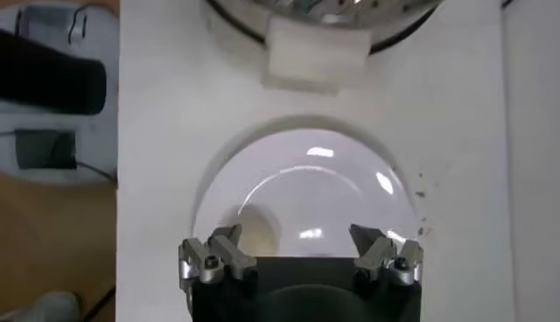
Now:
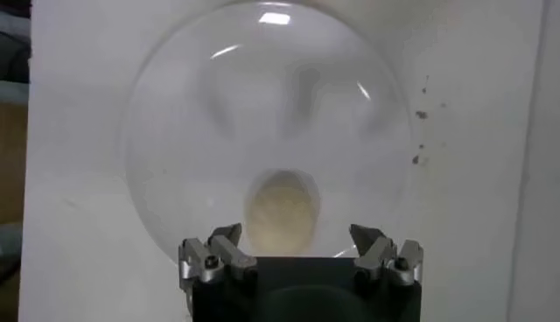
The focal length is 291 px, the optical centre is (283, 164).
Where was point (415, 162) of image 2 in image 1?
[420, 233]
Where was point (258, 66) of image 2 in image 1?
[289, 174]
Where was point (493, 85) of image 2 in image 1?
[475, 163]
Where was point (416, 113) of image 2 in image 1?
[416, 193]
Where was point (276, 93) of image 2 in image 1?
[305, 193]
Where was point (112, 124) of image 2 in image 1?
[179, 232]
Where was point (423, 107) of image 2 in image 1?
[421, 188]
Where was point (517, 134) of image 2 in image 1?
[501, 200]
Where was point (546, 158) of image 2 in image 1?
[527, 221]
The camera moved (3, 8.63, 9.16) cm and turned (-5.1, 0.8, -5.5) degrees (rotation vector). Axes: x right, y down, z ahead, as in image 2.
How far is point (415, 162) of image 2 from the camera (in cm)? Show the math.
In image 1: (420, 233)
Lens distortion: small
With the camera's turn undone = (420, 233) rotated by (5.1, -0.8, 5.5) degrees = (407, 218)
Disparity in y = 218 - 162 = 56 px
Pixels from centre = 218 - 164 = 54 px
Depth = (focal length * move down - pixels from centre * move ahead) / disparity = (291 * 8.63 - 54 * 9.16) / 56 = (2511.33 - 494.64) / 56 = 2016.69 / 56 = 36.0 cm
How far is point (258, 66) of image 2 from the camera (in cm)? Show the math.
In image 1: (289, 174)
Lens distortion: small
With the camera's turn undone = (289, 174) rotated by (5.1, -0.8, 5.5) degrees = (285, 148)
Disparity in y = 148 - 66 = 82 px
Pixels from centre = 148 - 164 = -16 px
Depth = (focal length * move down - pixels from centre * move ahead) / disparity = (291 * 8.63 - (-16) * 9.16) / 82 = (2511.33 - (-146.56)) / 82 = 2657.89 / 82 = 32.4 cm
